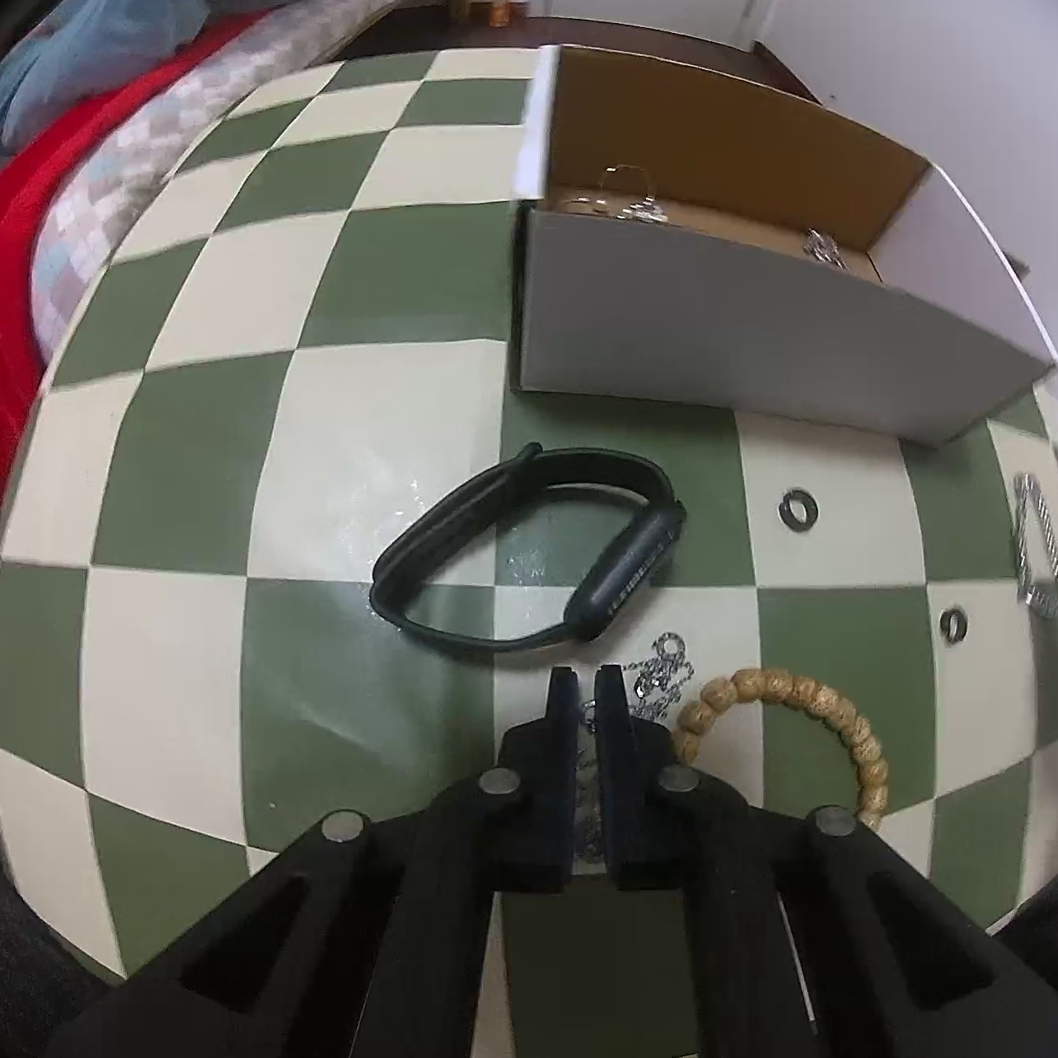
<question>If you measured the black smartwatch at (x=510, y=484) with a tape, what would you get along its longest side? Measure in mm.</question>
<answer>roughly 71 mm</answer>
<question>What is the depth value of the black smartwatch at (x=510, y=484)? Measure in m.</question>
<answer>roughly 0.128 m</answer>
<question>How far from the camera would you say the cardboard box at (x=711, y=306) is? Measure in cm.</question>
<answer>roughly 11.3 cm</answer>
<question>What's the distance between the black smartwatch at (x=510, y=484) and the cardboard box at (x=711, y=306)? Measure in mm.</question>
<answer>roughly 69 mm</answer>
